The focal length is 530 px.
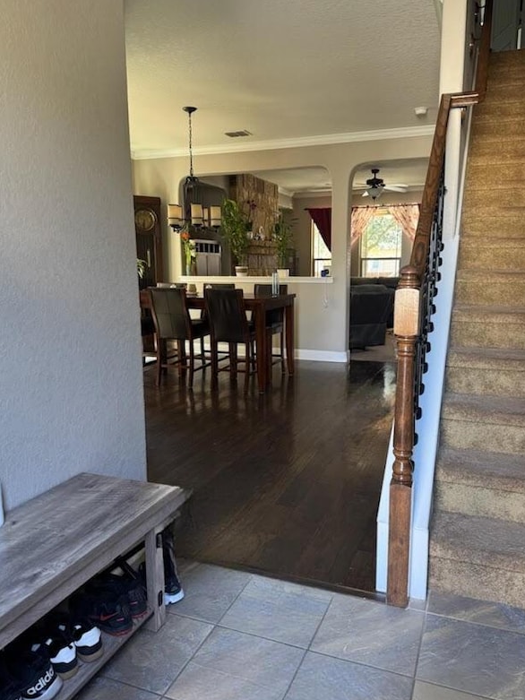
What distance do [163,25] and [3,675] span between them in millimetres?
3228

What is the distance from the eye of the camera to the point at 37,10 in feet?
4.87

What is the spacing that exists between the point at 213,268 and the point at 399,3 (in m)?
5.83

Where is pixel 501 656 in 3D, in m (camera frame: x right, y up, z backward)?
(0.70, -0.90, -1.52)

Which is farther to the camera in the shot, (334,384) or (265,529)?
(334,384)

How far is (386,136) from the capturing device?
551cm

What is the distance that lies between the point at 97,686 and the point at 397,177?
30.0 ft

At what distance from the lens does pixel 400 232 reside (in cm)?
1109

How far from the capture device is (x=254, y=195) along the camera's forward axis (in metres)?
9.02

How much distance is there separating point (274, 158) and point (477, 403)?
4503 mm

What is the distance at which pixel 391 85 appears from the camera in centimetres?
407

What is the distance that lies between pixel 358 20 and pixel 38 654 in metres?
3.33

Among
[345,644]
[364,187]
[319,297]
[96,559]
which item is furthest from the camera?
[364,187]

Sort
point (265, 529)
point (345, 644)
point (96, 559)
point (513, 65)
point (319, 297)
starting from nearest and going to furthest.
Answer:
point (96, 559) < point (345, 644) < point (265, 529) < point (513, 65) < point (319, 297)

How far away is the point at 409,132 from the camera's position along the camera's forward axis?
5406 mm

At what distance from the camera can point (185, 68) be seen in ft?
12.2

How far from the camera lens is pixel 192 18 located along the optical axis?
118 inches

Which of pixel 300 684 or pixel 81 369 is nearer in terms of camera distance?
pixel 300 684

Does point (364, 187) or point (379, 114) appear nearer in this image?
point (379, 114)

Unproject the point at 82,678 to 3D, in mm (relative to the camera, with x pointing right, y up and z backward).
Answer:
(-470, -859, -1385)

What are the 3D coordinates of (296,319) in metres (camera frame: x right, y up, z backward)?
(0.40, 0.36, -6.29)

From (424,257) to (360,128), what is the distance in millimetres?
4135

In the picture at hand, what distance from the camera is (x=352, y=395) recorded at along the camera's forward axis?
15.1 feet
